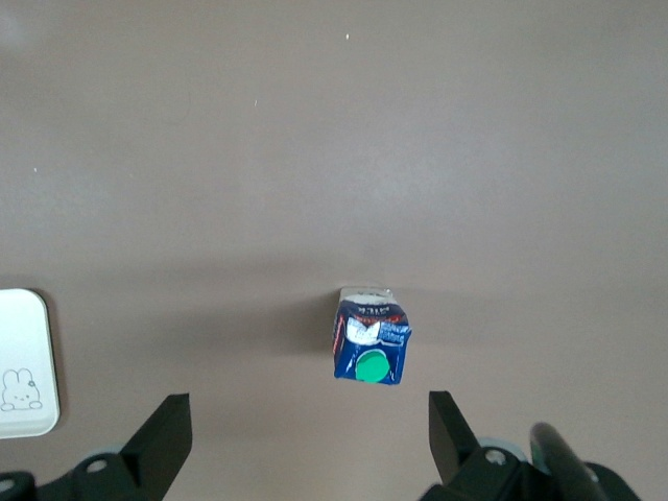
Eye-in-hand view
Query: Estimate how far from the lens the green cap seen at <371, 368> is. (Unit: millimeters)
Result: around 398 mm
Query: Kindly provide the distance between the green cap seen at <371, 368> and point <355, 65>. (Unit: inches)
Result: around 16.0 in
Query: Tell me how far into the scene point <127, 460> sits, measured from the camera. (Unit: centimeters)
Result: around 11.2 cm
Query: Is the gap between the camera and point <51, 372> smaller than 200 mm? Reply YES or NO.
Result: NO
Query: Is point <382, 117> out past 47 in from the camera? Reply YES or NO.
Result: NO
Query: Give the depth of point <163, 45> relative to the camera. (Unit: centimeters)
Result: around 55.3 cm
